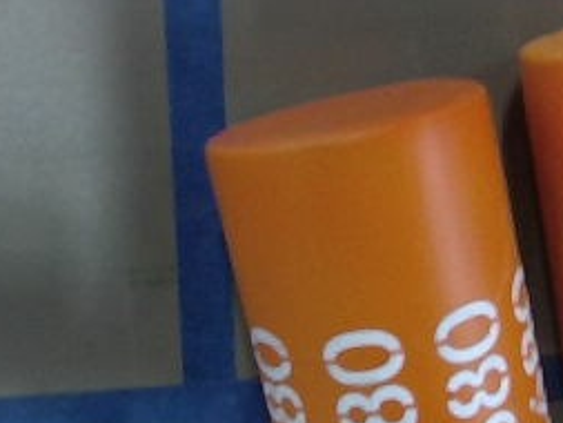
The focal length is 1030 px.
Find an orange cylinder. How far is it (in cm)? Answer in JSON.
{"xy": [366, 210], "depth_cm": 15.0}
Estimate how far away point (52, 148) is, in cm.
18.2
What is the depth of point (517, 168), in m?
0.200
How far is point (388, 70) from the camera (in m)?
0.191
